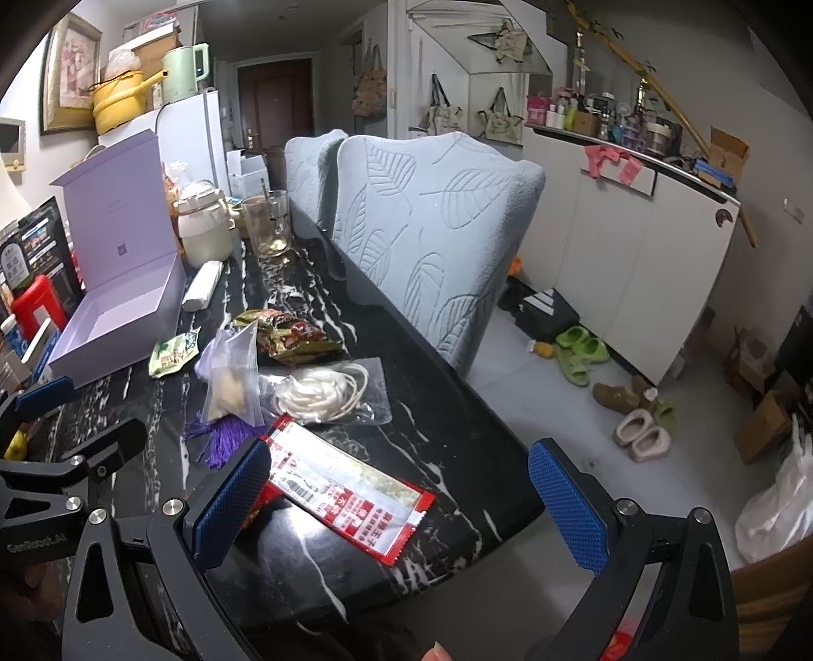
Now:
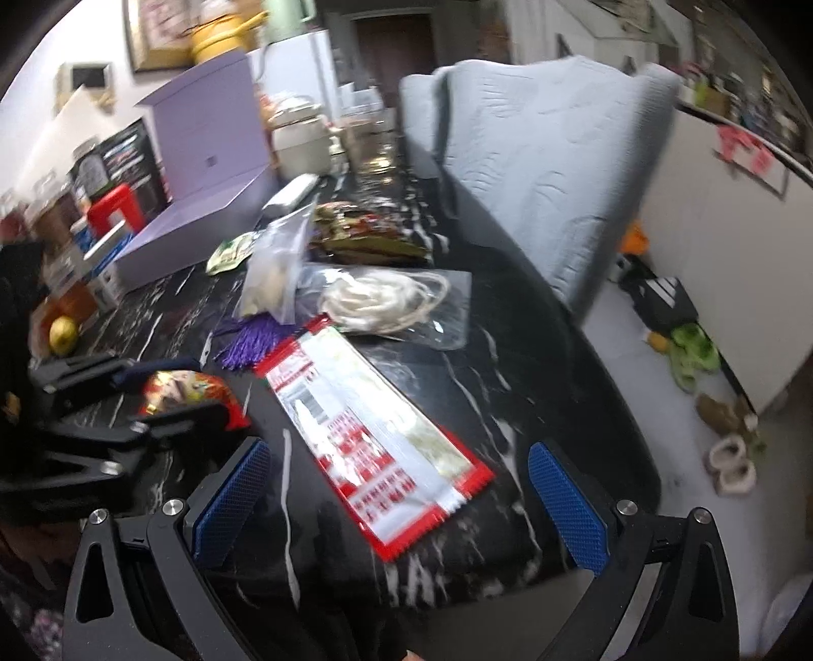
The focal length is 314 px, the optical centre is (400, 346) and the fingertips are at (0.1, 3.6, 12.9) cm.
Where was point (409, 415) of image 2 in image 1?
[371, 474]
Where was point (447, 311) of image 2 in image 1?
[372, 394]
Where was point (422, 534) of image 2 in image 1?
[406, 543]
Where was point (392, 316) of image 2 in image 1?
[335, 407]
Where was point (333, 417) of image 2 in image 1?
[322, 488]
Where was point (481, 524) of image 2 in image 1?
[438, 527]
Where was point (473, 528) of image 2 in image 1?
[434, 531]
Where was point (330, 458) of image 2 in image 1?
[331, 515]
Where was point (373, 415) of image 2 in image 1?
[348, 480]
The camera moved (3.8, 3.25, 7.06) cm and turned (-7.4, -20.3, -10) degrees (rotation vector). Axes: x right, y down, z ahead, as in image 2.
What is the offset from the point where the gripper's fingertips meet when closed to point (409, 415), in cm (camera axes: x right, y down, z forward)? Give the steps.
Same point in image 1: (371, 474)
Lens distortion: small
Corrected for the turn = (371, 474) rotated by (7.4, 20.3, 10) degrees = (464, 434)
Parallax in x = 464 − 409 = 55 px
Pixels from centre = 464 − 400 = 64 px
Depth = (focal length × move right − pixels from centre × move ahead) ÷ parallax = (314 × 3.8 − 64 × 7.06) ÷ 55 = (1193.2 − 451.84) ÷ 55 = 741.36 ÷ 55 = 13.5 cm
Right of the camera = (x − centre x) × depth ÷ focal length = (409 − 400) × 13.5 ÷ 314 = 0.4 cm
Down from the camera = (y − centre y) × depth ÷ focal length = (415 − 346) × 13.5 ÷ 314 = 3.0 cm
Offset = (right, down, depth) − fingertips = (0.4, 3.0, 13.5) − (0.1, 3.6, 12.9) = (0.3, -0.6, 0.6) cm
Would the fingertips close on that exact spot? maybe
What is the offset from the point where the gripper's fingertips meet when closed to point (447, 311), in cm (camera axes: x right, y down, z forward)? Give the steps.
Same point in image 1: (372, 394)
Lens distortion: small
Corrected for the turn = (372, 394) rotated by (7.4, 20.3, 10) degrees = (480, 358)
Parallax in y = 358 − 311 = 47 px
Pixels from centre = 358 − 346 = 12 px
Depth = (focal length × move down − pixels from centre × move ahead) ÷ parallax = (314 × 3.25 − 12 × 7.06) ÷ 47 = (1020.5 − 84.72) ÷ 47 = 935.78 ÷ 47 = 19.9 cm
Right of the camera = (x − centre x) × depth ÷ focal length = (447 − 400) × 19.9 ÷ 314 = 3.0 cm
Down from the camera = (y − centre y) × depth ÷ focal length = (311 − 346) × 19.9 ÷ 314 = -2.2 cm
Offset = (right, down, depth) − fingertips = (3.0, -2.2, 19.9) − (0.1, 3.6, 12.9) = (2.9, -5.8, 7.0) cm
Would the fingertips close on that exact spot? no
